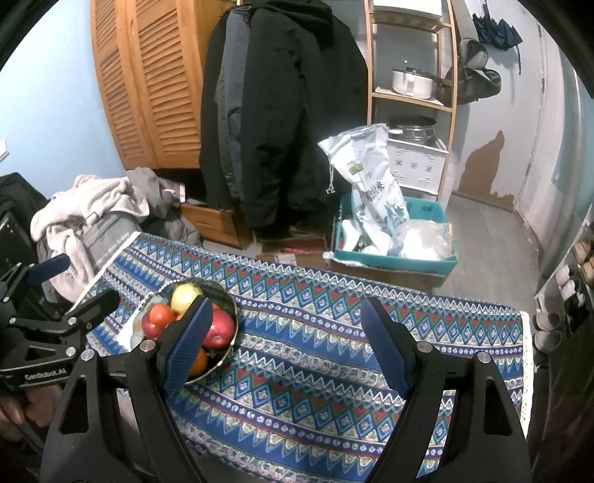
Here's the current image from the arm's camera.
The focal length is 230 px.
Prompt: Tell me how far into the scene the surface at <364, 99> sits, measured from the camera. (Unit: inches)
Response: 24.9

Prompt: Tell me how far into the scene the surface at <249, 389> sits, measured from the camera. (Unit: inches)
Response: 11.9

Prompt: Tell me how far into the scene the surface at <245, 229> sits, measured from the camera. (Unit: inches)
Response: 40.9

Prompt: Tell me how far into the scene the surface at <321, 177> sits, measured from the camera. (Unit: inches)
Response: 25.0

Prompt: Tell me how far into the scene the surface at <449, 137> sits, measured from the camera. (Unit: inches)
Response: 21.2

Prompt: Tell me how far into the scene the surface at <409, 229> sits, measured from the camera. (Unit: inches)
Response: 21.6

